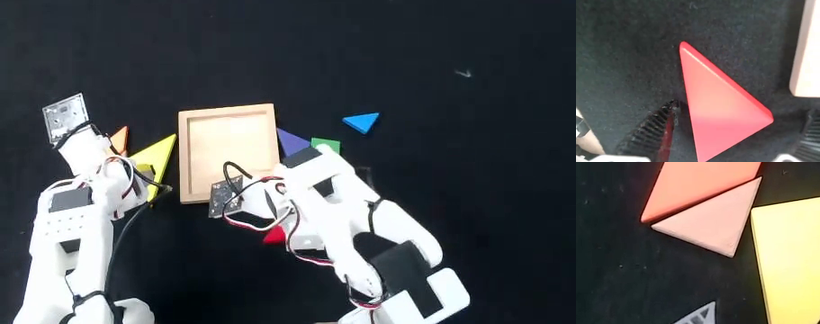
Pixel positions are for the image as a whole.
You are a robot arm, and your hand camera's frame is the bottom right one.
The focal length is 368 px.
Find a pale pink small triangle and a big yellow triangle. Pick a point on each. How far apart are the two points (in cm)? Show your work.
Pale pink small triangle: at (715, 219), depth ≈ 14.4 cm
Big yellow triangle: at (811, 254), depth ≈ 14.8 cm
Gap across the image ≈ 4.1 cm
Depth gap = 14.8 - 14.4 = 0.4 cm
Distance = √(gap across the image² + depth gap²) = √(4.1² + 0.4²) = 4.1 cm
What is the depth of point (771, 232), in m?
0.147
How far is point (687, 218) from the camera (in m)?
0.144
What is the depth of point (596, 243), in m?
0.147
